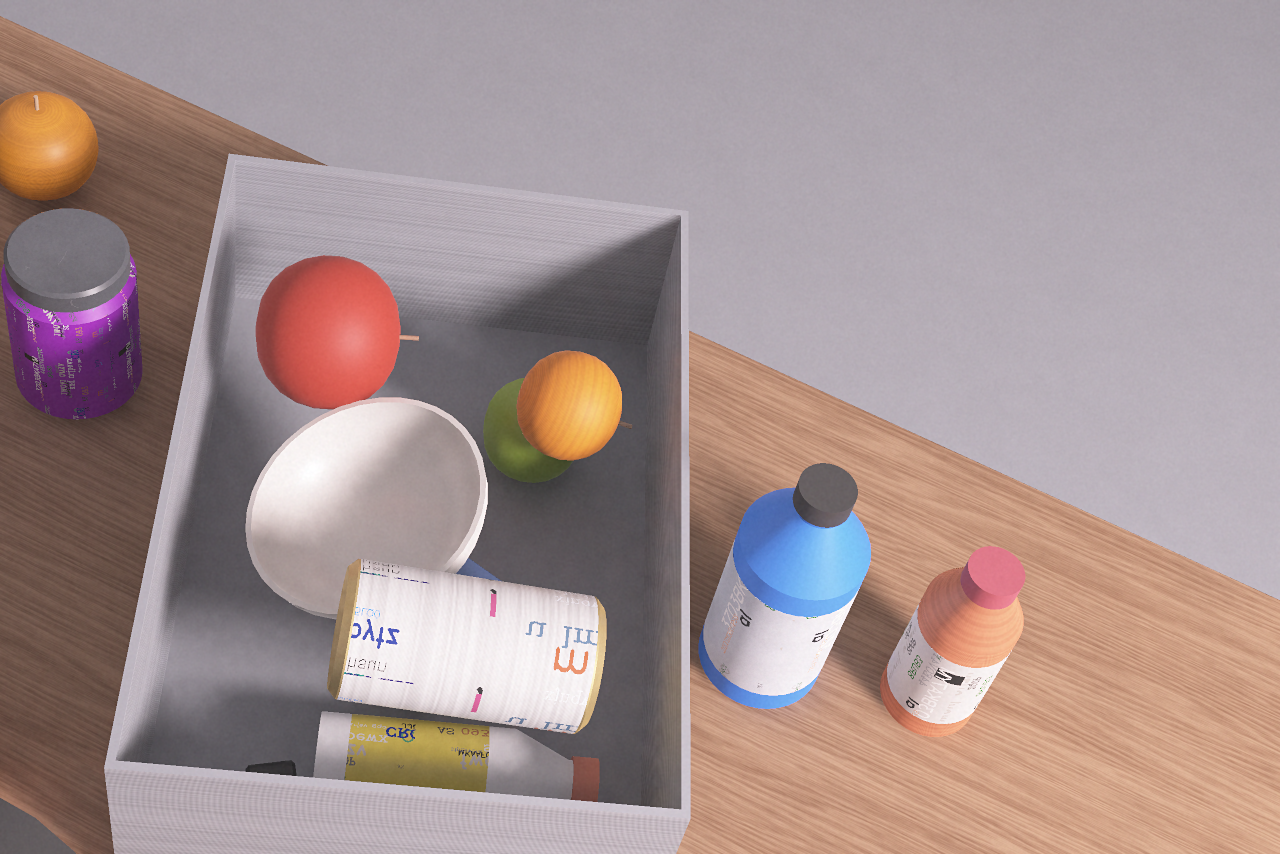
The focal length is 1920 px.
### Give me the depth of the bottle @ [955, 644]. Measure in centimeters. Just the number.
98.8

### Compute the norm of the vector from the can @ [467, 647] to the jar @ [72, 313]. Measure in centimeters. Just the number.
30.9

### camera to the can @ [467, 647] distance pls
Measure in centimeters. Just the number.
87.5

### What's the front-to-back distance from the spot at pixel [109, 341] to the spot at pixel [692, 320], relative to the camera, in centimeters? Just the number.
132.1

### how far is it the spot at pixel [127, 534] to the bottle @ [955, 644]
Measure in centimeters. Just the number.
45.0

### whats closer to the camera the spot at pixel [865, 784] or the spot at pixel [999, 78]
spot at pixel [865, 784]

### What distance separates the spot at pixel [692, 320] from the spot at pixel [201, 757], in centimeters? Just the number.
145.1

